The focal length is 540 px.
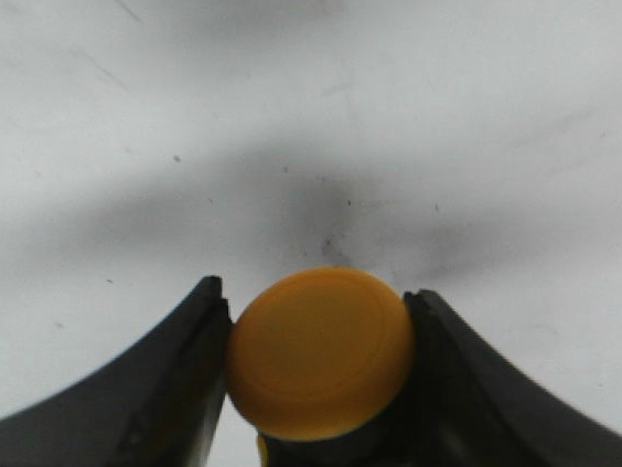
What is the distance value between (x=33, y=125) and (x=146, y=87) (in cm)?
3.3

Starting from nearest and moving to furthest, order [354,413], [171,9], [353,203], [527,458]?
[527,458], [354,413], [171,9], [353,203]

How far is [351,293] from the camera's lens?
0.115m

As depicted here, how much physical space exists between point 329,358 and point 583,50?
0.414ft

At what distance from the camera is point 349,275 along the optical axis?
11.9 cm

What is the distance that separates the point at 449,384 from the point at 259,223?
0.092 meters

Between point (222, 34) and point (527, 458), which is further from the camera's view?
point (222, 34)

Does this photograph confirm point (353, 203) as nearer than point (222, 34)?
No

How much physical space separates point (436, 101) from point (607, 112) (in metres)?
0.056

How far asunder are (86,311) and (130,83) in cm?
7.3

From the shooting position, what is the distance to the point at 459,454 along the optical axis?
0.088m

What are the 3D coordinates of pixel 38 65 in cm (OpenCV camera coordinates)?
(-7.4, -4.6, 14.8)

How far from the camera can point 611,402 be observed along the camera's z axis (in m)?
0.209

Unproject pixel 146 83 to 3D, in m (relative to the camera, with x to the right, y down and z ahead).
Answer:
(-0.046, -0.042, 0.152)

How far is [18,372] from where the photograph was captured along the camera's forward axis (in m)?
0.180

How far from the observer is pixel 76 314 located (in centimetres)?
17.5

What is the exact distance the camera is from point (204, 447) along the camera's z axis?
10.1 centimetres

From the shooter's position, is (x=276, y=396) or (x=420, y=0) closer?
(x=276, y=396)

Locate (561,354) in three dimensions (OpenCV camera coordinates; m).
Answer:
(0.091, 0.044, 0.199)

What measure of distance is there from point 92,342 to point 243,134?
8.4 cm

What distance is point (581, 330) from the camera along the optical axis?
197 mm

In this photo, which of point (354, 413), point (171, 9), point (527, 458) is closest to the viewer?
point (527, 458)

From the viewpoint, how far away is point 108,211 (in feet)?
0.540
